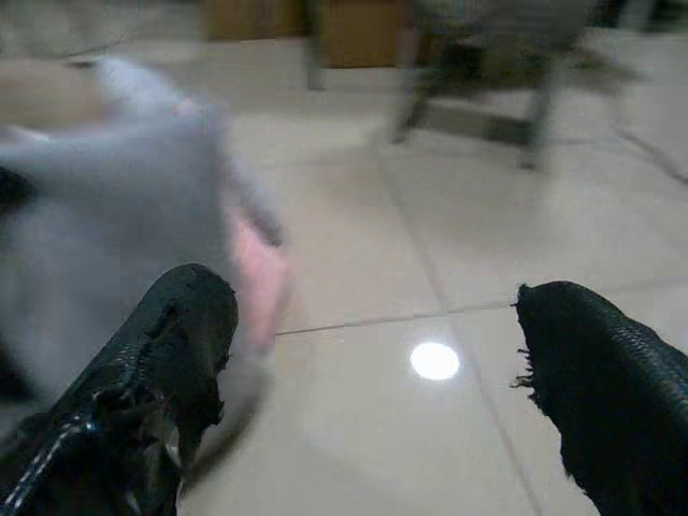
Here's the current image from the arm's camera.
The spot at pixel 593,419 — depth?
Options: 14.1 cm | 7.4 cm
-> 7.4 cm
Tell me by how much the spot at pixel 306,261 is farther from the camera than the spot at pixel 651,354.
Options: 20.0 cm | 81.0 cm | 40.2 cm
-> 81.0 cm
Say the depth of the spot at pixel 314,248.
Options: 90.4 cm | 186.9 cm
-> 90.4 cm
